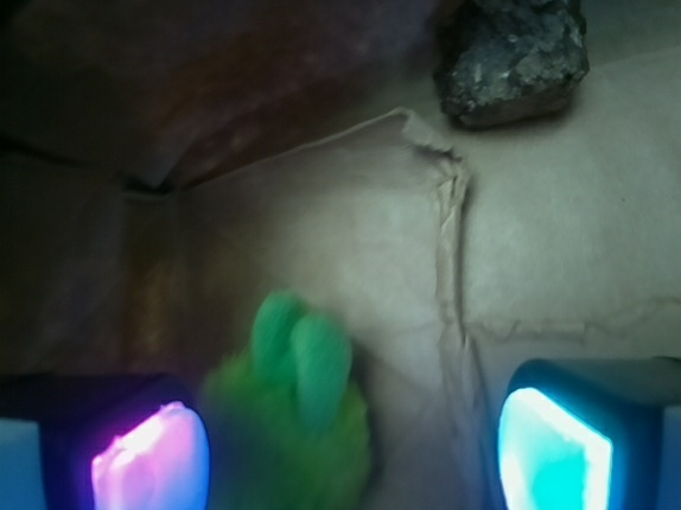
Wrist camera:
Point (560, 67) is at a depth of 7.5 cm.
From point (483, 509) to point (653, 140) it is 9.5 cm.
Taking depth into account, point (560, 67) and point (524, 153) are 2.4 cm apart.
